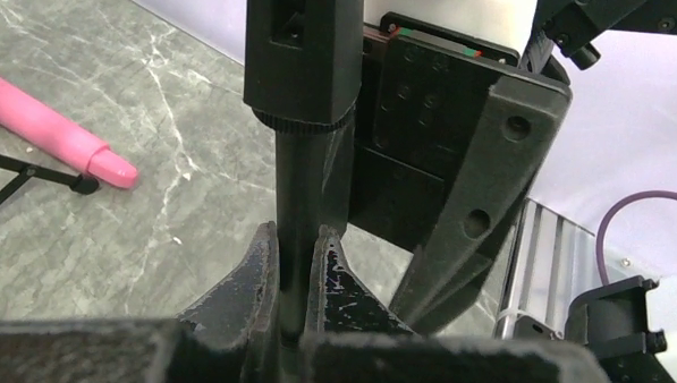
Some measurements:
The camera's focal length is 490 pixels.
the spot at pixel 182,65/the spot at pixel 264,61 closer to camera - The spot at pixel 264,61.
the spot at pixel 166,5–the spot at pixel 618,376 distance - 0.665 metres.
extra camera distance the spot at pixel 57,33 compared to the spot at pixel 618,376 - 0.227 metres.
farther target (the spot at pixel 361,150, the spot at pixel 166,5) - The spot at pixel 166,5.
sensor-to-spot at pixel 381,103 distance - 0.155 metres.
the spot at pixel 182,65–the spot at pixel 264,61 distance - 0.522 metres.
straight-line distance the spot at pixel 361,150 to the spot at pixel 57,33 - 0.509 metres.
